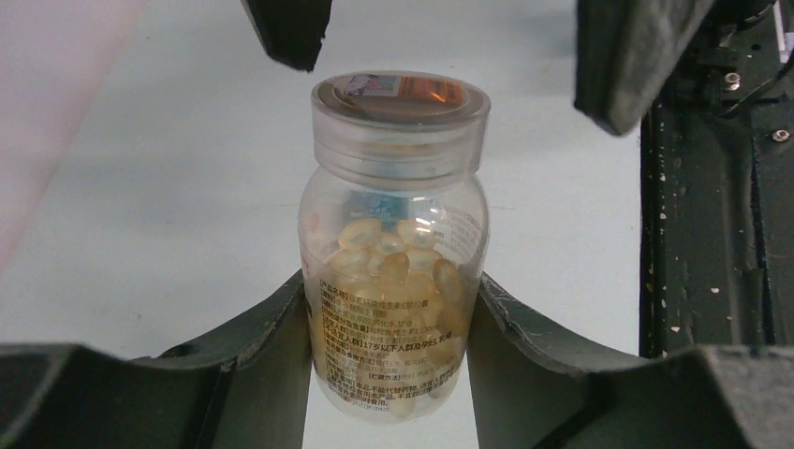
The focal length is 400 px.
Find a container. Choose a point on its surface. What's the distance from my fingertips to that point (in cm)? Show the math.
Where the fingertips would meet: pixel (395, 276), depth: about 14.9 cm
Container: pixel (392, 217), depth: about 9.0 cm
Forward = object depth - fingertip depth = 9.0 - 14.9 = -5.9 cm
Right of the fingertips: about 0.0 cm
Down from the fingertips: about -2.1 cm
Total distance = sqrt(forward^2 + right^2 + down^2) = sqrt((-5.9)^2 + 0.0^2 + (-2.1)^2) = 6.3 cm
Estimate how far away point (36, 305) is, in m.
0.462
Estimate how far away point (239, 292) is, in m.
0.388
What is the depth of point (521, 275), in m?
0.319
